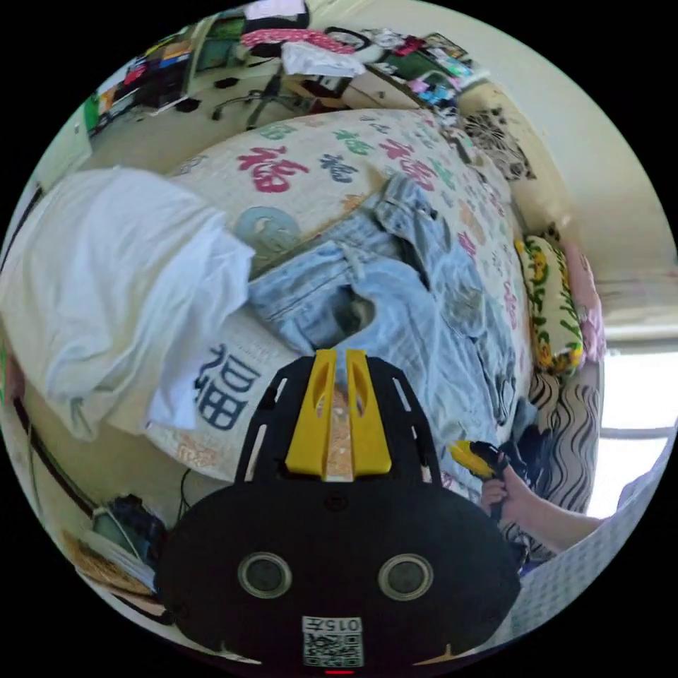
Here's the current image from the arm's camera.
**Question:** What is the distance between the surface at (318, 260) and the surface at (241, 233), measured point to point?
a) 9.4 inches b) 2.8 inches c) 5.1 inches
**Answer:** c

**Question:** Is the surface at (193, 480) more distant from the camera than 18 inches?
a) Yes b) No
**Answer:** b

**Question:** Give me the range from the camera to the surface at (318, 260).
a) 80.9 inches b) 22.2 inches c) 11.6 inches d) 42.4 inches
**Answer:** c

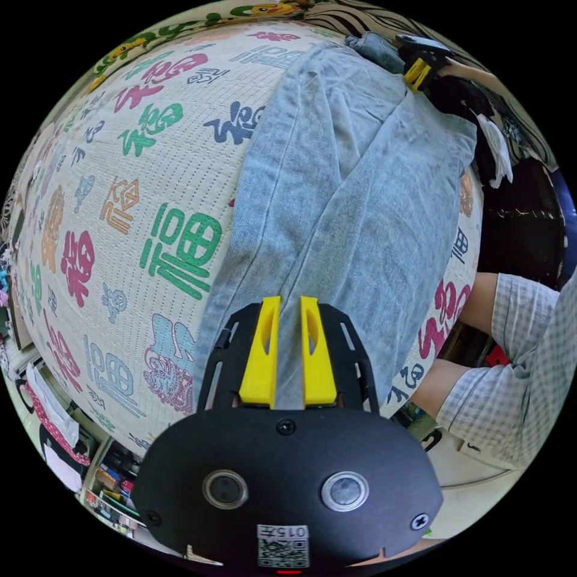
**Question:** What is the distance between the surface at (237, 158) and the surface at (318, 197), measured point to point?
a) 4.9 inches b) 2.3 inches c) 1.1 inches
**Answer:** a

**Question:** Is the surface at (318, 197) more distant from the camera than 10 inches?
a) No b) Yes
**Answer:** a

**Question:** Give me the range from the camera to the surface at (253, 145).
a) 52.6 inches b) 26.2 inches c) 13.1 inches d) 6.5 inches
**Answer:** d

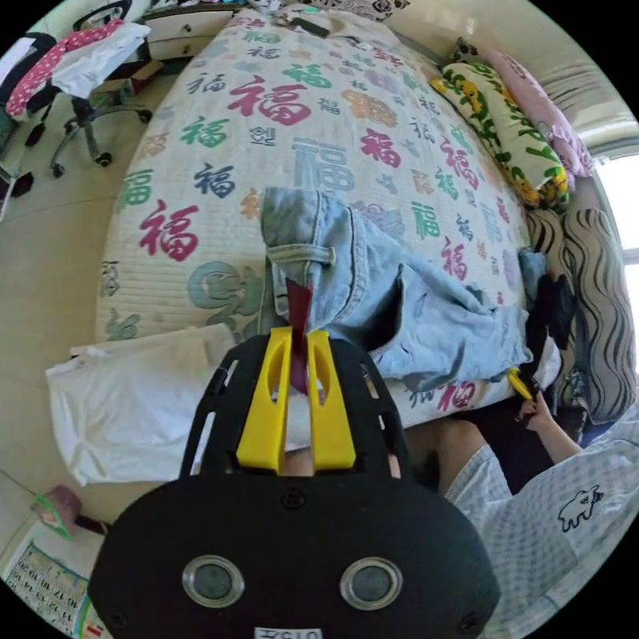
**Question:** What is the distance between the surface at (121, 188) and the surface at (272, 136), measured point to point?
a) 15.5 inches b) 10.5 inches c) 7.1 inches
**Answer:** a

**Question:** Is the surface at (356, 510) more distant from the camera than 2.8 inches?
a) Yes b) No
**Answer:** b

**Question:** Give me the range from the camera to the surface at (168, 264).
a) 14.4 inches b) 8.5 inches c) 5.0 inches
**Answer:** a

